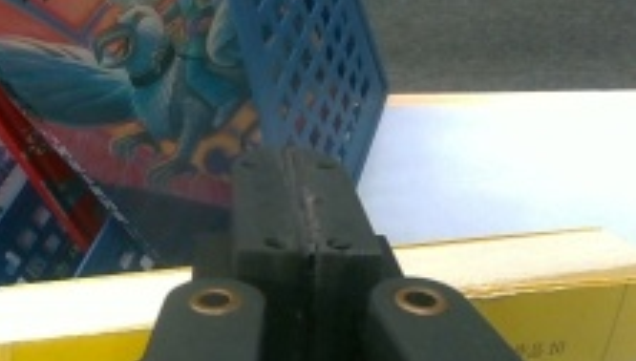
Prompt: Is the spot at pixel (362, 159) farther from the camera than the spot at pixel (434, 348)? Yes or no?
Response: Yes

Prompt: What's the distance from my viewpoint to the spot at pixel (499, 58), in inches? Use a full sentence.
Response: From the look of it, the spot at pixel (499, 58) is 55.0 inches from the camera.

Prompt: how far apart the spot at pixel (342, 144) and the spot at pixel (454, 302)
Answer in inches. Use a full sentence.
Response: The spot at pixel (342, 144) and the spot at pixel (454, 302) are 11.8 inches apart.

